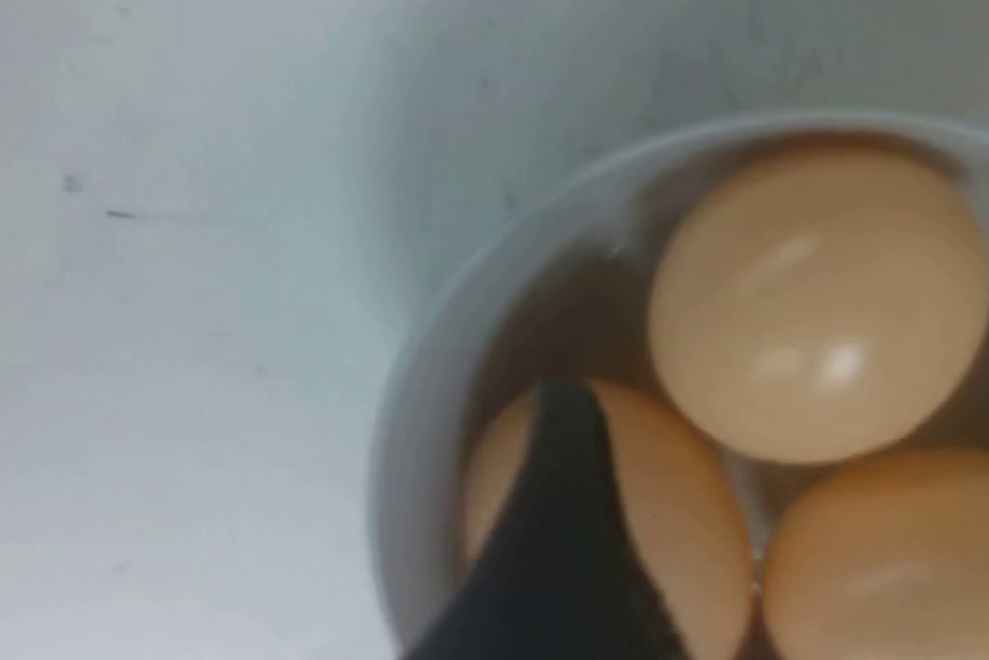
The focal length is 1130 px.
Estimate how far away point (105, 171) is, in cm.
23.2
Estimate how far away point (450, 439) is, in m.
0.190
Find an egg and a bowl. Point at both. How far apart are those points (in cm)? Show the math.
Egg: at (819, 302), depth ≈ 16.1 cm
Bowl: at (549, 304), depth ≈ 20.0 cm
Offset across the image ≈ 3.4 cm
Depth offset = 20.0 - 16.1 = 3.9 cm
Straight-line distance = sqrt(offset across the image^2 + depth offset^2) = sqrt(3.4^2 + 3.9^2) = 5.2 cm
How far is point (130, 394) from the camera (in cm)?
23.6
